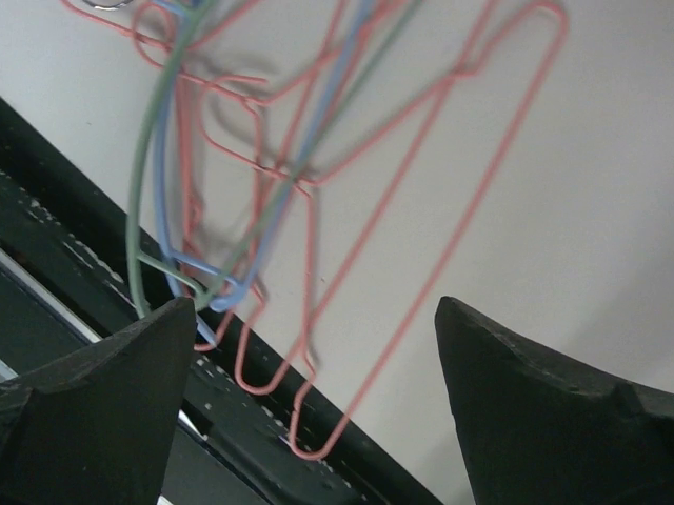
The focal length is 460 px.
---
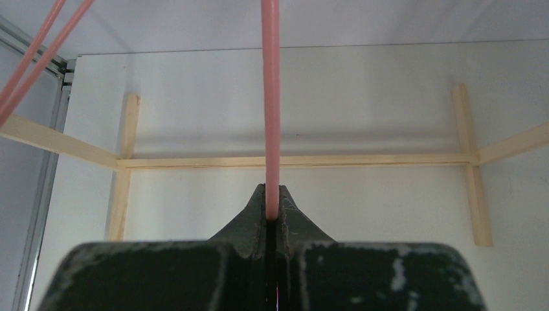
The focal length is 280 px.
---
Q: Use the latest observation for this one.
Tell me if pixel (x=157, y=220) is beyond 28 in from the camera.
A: no
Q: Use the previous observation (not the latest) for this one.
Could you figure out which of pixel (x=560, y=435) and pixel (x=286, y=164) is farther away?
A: Looks like pixel (x=286, y=164).
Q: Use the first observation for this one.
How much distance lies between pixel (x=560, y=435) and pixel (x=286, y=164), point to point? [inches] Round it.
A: Roughly 12 in in a straight line.
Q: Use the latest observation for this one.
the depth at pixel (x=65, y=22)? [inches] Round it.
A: It's about 18 in away.
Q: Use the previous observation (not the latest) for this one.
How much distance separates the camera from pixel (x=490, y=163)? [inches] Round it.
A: About 14 in from the camera.
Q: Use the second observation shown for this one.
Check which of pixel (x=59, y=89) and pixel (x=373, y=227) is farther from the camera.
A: Looks like pixel (x=59, y=89).
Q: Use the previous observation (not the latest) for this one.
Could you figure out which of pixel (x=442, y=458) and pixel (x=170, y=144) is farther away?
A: Pixel (x=442, y=458) is the farther one.
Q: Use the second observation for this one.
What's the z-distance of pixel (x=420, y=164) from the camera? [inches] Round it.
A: 18 in, roughly.
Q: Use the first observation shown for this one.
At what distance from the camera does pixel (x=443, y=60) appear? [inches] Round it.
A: The camera is 13 in from pixel (x=443, y=60).
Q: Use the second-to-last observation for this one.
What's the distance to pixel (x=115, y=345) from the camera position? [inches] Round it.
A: Roughly 4 in.
